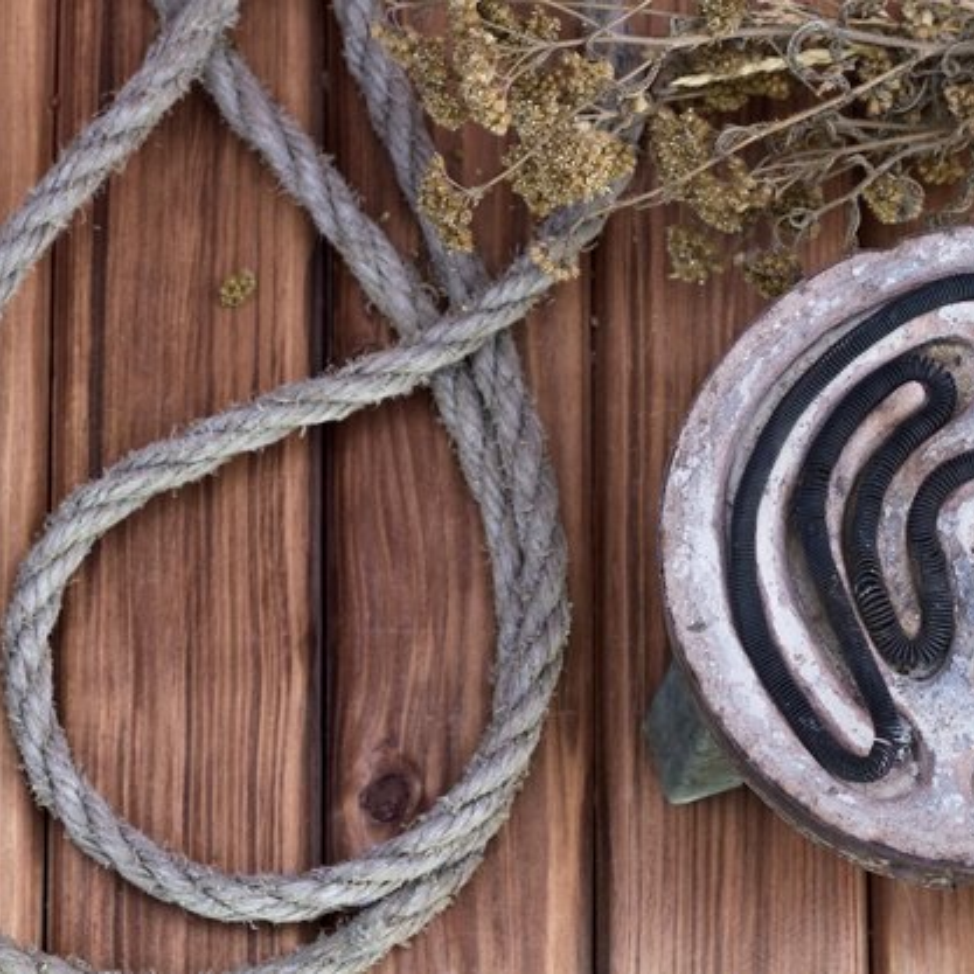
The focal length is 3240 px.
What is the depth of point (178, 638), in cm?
99.5
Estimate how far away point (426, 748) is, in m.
0.992
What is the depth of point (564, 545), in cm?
98.3
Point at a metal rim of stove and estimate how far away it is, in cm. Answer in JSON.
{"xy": [727, 662], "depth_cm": 87.4}
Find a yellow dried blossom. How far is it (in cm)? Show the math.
Location: (566, 167)
Edge pixels: (510, 178), (631, 152)
Size in the image = √((631 − 510)² + (178 − 152)²) = 124 px
Physical size ≈ 3.5 cm
Distance from the camera = focal length × physical size ÷ size in the image = 3240 × 3.5 ÷ 124 = 91.5 cm
